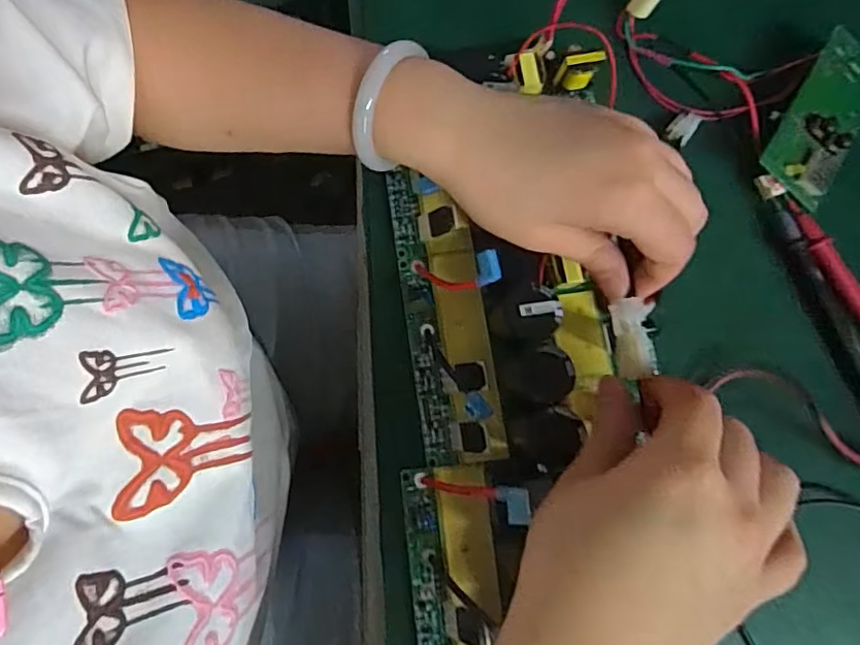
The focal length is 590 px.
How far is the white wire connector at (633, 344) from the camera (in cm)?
28.3
